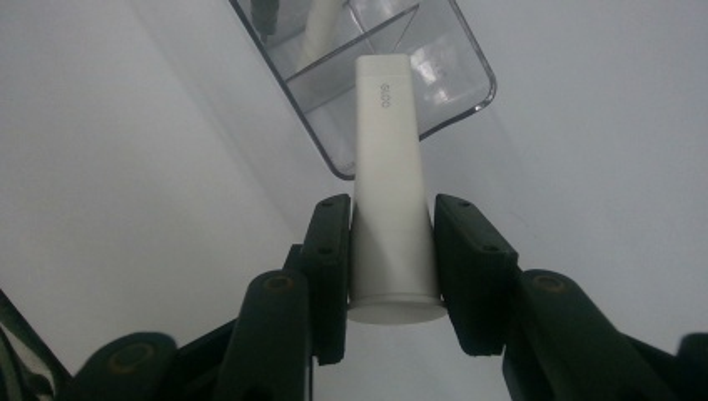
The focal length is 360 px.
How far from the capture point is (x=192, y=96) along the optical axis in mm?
207

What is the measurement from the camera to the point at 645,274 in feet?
0.788

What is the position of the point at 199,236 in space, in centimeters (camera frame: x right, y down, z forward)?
(-9.1, 2.1, 21.4)

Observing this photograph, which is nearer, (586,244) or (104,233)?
(104,233)

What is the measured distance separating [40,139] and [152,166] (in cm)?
6.2

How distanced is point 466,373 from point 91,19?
0.307 metres

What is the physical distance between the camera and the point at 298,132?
0.214 metres

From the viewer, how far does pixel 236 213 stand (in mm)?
215

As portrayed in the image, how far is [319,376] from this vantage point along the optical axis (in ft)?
0.746

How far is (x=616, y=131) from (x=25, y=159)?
354mm

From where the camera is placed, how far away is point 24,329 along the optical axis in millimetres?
210

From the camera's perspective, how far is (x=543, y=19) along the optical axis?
21.9cm

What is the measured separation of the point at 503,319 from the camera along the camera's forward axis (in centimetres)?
7.2

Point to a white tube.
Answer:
(388,192)

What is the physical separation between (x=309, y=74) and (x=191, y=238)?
0.132 metres

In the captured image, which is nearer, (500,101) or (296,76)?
(296,76)

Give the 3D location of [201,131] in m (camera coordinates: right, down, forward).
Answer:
(-0.088, -0.040, 0.209)
